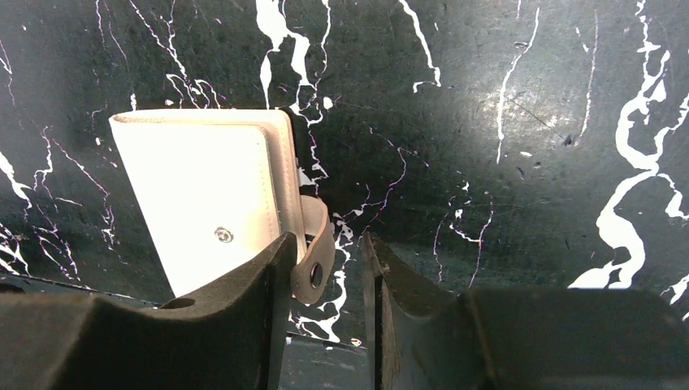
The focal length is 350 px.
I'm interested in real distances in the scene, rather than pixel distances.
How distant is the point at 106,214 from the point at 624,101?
24.8 centimetres

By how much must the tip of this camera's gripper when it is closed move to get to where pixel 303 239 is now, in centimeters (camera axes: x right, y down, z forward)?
(-1.1, 0.1, 1.2)

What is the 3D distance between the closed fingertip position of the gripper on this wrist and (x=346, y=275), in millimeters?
43

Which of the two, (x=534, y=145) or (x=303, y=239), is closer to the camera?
(x=534, y=145)

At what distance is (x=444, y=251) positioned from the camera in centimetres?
16.5

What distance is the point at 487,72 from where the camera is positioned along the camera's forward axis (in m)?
0.124

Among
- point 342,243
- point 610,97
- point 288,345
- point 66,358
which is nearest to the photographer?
point 66,358

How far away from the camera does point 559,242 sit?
5.95 inches

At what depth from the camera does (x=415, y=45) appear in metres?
0.124

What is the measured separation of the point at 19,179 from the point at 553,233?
0.279 meters

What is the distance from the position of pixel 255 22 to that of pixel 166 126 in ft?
0.180

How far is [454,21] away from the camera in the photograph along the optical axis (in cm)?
11.8

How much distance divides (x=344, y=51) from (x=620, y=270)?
150 millimetres

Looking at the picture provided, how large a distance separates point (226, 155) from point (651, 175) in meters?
0.163

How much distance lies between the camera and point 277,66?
13.7 centimetres

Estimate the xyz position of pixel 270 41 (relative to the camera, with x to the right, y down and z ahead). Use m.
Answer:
(-0.028, -0.060, 0.133)

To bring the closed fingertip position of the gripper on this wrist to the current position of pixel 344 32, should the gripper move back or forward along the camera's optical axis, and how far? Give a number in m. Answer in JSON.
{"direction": "back", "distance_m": 0.023}

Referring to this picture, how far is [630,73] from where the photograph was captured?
0.379 ft

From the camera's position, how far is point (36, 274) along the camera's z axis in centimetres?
24.2

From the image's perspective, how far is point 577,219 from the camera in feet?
0.474

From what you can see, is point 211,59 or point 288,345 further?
point 288,345

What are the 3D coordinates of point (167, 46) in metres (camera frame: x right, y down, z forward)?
(-0.072, -0.062, 0.142)

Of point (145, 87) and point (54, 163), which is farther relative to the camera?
point (54, 163)

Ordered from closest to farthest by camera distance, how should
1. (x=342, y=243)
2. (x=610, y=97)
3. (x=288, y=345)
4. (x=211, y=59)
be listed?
(x=610, y=97)
(x=211, y=59)
(x=342, y=243)
(x=288, y=345)

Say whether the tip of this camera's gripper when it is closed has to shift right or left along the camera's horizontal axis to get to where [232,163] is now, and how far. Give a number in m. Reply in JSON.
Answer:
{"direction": "left", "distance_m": 0.038}

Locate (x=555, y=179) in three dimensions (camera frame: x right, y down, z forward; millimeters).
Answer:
(83, -8, 138)

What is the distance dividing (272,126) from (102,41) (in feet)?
0.270
